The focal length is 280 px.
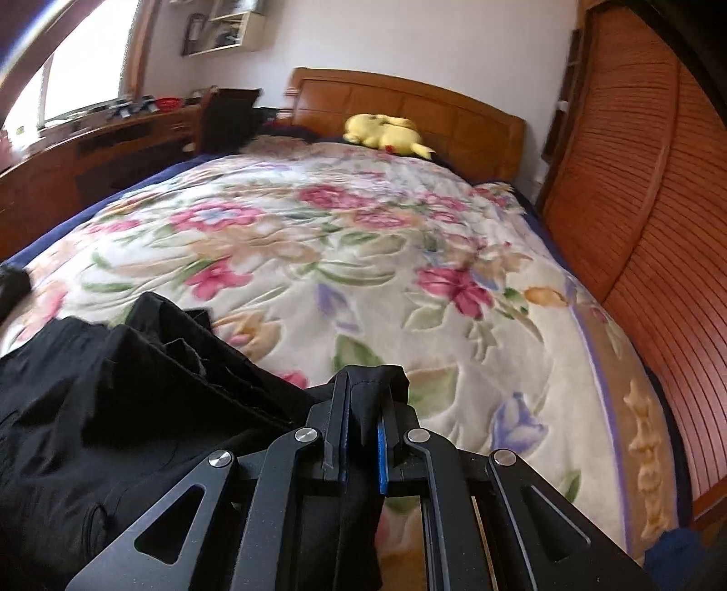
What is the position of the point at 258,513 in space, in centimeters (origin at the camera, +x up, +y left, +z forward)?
(-4.8, 2.4, 4.5)

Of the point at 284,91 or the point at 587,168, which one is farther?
the point at 284,91

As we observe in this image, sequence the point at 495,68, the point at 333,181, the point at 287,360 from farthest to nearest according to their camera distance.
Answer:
the point at 495,68 > the point at 333,181 > the point at 287,360

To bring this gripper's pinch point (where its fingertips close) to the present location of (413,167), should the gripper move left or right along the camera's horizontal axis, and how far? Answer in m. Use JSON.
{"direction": "right", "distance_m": 0.213}

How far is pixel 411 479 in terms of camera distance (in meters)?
0.064

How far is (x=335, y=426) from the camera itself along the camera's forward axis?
8.2cm

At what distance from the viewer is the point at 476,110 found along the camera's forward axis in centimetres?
130.6

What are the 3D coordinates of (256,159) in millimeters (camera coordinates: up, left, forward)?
(481, 394, 893)

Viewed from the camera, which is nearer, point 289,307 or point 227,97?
point 289,307

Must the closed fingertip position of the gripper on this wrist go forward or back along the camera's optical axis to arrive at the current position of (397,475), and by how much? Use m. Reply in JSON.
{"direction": "back", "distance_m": 0.064}

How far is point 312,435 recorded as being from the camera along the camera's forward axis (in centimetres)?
7.7

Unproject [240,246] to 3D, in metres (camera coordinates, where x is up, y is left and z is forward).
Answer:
(0.072, 0.196, 0.409)

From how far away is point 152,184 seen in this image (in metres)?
0.570

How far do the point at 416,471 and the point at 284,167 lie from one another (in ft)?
3.197

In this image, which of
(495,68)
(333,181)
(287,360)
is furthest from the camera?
(495,68)

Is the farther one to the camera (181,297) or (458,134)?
(458,134)

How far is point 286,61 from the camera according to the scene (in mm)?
1312

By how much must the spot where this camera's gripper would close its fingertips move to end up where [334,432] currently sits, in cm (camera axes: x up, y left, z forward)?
(-0.7, 1.1, -4.9)

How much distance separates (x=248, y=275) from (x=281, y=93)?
169.7 centimetres

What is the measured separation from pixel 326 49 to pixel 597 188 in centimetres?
166.4

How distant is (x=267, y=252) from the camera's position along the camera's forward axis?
16.05 inches

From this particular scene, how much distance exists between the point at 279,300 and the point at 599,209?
3.670 ft

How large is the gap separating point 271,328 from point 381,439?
24.0cm

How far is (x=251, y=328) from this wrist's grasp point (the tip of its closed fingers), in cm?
20.4

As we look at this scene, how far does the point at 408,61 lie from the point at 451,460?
6.157ft

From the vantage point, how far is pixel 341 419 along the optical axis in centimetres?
8.6

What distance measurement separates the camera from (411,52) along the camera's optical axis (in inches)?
48.26
